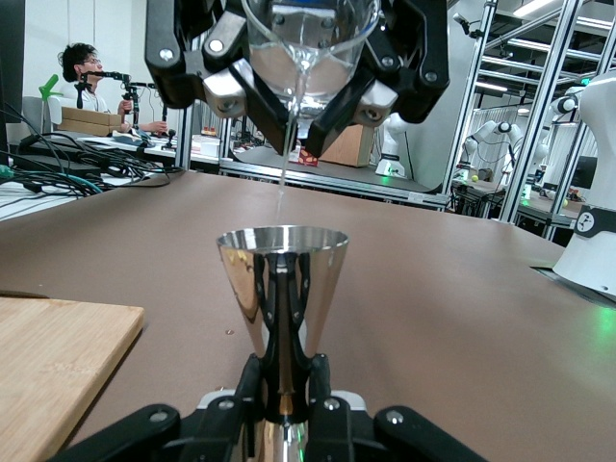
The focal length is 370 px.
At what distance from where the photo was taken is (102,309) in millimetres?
321

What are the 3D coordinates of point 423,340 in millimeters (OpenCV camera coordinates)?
(120, 113, 401)

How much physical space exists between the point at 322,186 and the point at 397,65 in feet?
5.613

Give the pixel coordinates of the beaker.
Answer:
(308, 29)

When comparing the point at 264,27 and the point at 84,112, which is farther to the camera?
the point at 84,112

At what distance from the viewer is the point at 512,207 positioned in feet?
4.452

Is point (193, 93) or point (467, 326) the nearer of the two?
point (193, 93)

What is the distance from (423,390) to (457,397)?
0.096 ft

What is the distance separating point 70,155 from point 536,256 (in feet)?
3.949

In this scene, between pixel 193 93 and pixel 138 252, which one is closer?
pixel 193 93

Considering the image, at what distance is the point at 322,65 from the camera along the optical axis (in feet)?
0.600

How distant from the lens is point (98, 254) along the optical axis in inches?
18.89

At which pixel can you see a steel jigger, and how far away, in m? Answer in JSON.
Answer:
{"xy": [281, 279], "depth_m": 0.116}

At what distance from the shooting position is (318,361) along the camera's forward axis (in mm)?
151

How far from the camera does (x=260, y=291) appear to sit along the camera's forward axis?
4.65 inches

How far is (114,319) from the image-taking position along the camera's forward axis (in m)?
0.309

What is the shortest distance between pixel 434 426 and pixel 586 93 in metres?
0.903

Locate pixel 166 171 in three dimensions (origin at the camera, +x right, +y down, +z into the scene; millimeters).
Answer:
(-454, -199, 1165)

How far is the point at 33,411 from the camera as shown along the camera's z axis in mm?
208
